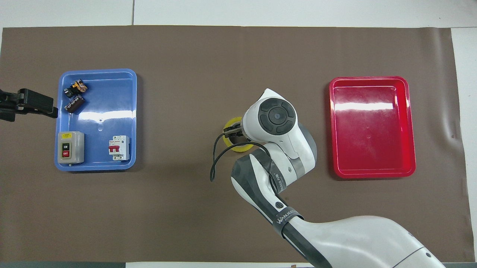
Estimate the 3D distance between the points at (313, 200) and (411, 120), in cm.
41.5
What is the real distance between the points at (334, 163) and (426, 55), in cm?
50.4
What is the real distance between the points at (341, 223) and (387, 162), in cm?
56.9
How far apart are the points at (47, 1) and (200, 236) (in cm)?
99.5
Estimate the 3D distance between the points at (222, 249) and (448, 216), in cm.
73.4
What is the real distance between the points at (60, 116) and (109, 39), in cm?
30.7
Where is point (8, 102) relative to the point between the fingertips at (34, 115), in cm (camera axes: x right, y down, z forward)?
3.4, -1.3, -9.8
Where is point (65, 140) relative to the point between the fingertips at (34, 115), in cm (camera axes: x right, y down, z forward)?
-12.7, 5.9, 28.1
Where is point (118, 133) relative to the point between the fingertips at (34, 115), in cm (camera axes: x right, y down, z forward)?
1.7, 3.5, 32.6
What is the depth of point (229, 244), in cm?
81.7
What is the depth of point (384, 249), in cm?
33.4
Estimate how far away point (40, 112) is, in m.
0.47
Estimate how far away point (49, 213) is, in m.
0.82
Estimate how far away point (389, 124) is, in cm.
85.3
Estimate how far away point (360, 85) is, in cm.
86.3
